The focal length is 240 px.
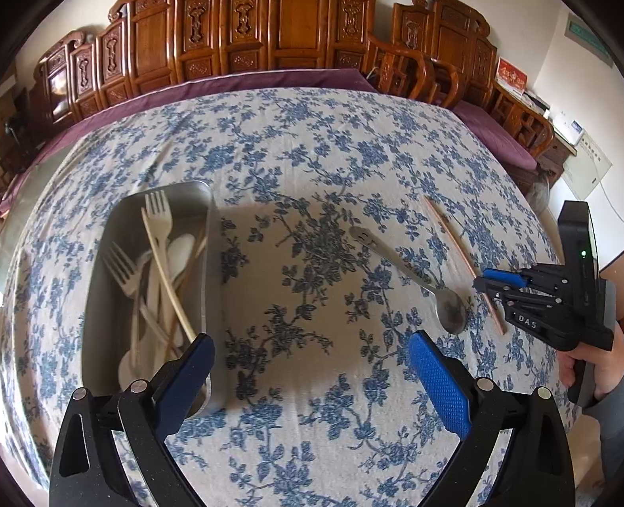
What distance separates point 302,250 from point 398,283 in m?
0.102

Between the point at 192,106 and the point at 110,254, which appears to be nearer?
the point at 110,254

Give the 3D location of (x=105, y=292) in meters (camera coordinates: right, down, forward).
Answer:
(-0.192, 0.033, 0.164)

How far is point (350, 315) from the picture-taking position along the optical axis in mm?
211

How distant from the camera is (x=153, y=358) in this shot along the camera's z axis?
0.522 ft

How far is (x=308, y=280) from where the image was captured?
22.5 centimetres

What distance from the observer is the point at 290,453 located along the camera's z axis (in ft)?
0.470

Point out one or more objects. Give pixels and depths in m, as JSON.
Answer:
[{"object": "steel tray", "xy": [210, 243], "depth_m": 0.187}, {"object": "wooden chopstick", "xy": [449, 232], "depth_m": 0.272}, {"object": "metal spoon", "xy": [451, 308], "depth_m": 0.219}, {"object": "blue-flowered cloth", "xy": [312, 155], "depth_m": 0.327}]

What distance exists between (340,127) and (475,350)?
1.266 ft

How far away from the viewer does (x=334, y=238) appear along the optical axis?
0.253 meters

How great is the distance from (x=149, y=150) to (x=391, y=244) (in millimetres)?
414

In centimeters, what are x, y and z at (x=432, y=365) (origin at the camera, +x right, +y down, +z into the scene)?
(5.1, 4.6, 8.6)

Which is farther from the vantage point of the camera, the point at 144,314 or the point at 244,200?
the point at 244,200

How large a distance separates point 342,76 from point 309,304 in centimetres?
102.4

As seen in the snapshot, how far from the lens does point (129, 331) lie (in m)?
0.178

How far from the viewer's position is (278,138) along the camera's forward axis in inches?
13.66

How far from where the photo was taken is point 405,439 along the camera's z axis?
15.1 cm
